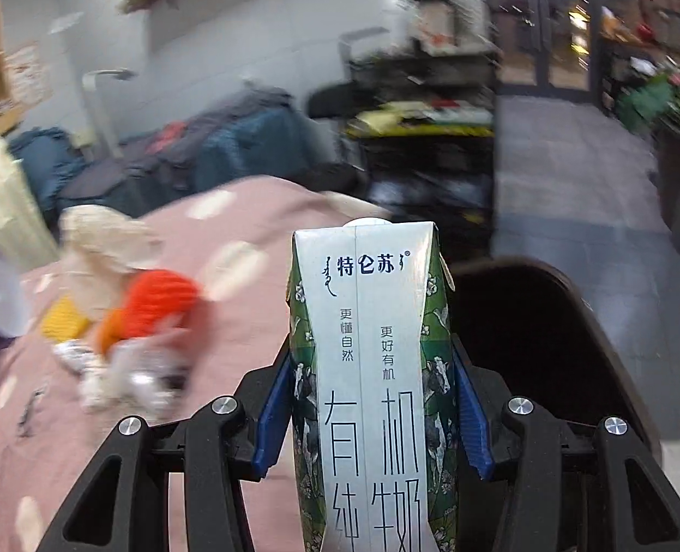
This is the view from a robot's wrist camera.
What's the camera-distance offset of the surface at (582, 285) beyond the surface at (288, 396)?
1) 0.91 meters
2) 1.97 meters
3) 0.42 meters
1)

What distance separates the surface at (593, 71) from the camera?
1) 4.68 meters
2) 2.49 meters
2)

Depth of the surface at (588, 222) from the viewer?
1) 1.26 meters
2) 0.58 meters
1)

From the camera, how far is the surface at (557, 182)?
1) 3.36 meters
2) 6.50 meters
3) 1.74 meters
3)

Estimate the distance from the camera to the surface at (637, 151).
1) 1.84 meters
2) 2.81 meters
1)

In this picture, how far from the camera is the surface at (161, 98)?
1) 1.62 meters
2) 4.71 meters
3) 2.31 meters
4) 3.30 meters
1)

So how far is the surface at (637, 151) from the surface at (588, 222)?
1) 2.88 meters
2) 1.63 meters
2)

